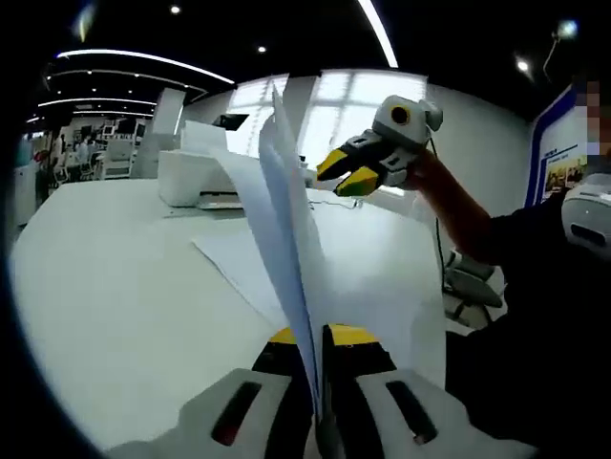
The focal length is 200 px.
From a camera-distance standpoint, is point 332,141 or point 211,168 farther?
point 332,141

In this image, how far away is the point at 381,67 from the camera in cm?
210.4

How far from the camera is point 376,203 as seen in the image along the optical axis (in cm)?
250.1

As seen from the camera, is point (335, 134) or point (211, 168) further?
point (335, 134)

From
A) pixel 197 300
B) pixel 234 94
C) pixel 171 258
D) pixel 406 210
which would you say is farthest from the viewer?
pixel 234 94

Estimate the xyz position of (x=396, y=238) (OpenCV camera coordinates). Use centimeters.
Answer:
(31.2, 3.8, 76.8)

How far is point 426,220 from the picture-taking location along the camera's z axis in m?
2.21

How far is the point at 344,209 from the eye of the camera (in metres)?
1.12

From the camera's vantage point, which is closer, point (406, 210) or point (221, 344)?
point (221, 344)

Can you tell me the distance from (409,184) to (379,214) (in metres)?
1.10

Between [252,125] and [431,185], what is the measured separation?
392.4 cm

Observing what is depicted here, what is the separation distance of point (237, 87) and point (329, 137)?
297.0 cm

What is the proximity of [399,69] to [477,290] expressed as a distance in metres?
2.89

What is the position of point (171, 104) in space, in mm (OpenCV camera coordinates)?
(-3804, -3195, 3358)

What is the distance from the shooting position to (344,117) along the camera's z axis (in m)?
2.55

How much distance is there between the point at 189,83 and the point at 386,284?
5.67 m

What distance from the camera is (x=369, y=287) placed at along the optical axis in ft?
1.09

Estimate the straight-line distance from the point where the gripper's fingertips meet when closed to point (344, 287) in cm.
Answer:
19.8

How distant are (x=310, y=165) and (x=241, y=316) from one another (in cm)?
288.9

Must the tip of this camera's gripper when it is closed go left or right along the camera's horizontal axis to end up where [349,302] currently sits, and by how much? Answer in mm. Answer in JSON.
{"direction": "right", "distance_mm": 47}

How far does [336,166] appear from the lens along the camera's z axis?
0.707 feet

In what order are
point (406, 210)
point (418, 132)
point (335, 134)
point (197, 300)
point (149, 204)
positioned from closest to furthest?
point (197, 300)
point (418, 132)
point (149, 204)
point (406, 210)
point (335, 134)

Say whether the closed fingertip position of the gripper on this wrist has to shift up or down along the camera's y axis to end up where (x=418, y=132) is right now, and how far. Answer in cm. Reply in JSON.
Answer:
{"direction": "up", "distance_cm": 17.3}

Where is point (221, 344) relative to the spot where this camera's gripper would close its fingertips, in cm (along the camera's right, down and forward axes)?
(-8.7, 5.6, 2.3)

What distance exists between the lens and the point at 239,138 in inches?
140.24

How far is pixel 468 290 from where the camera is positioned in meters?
1.06

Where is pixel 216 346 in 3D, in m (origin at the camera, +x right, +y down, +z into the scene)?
(-0.094, 0.107, 0.143)
